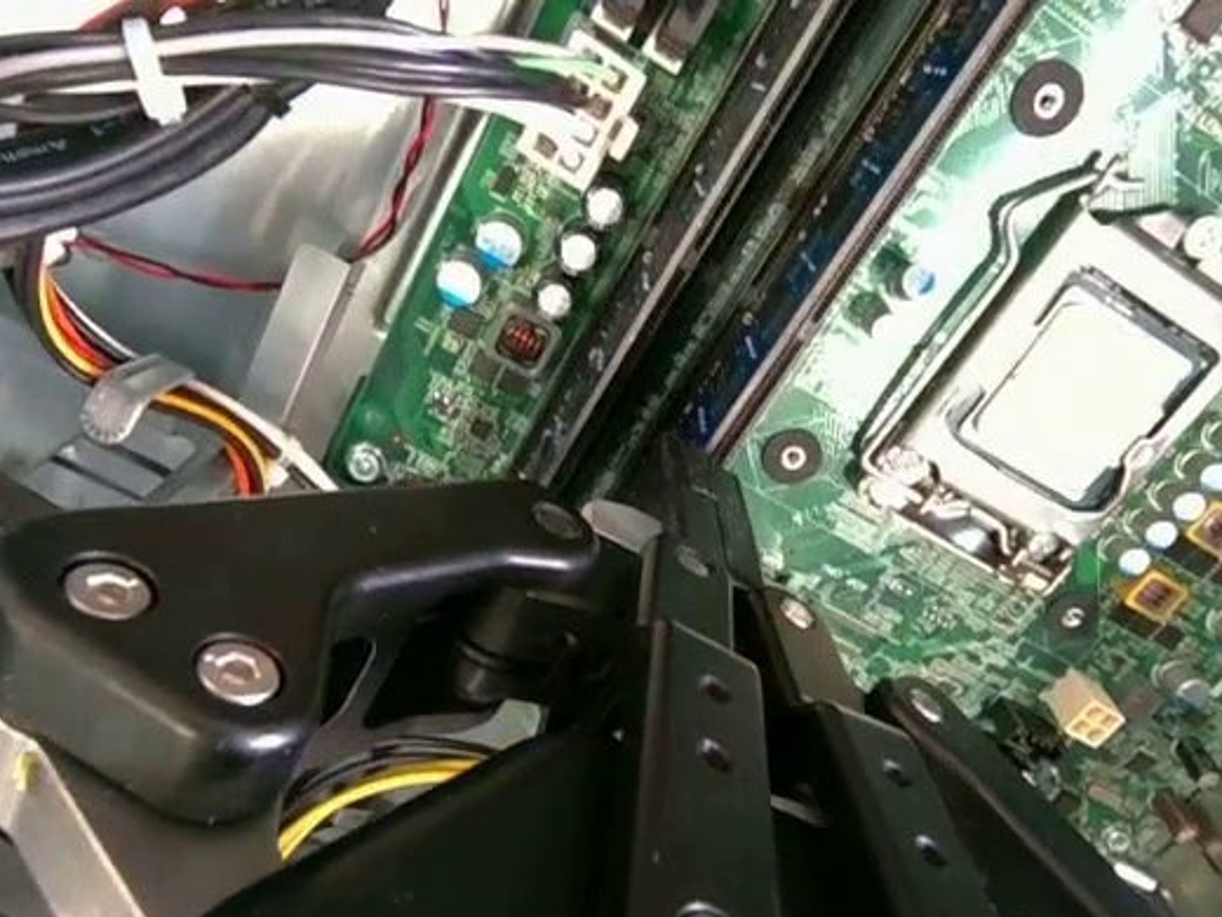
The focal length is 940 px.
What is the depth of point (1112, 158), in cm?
15.8
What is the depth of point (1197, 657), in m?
0.21
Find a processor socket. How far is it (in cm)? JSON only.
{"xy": [1025, 433], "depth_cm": 17.8}
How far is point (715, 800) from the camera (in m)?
0.08
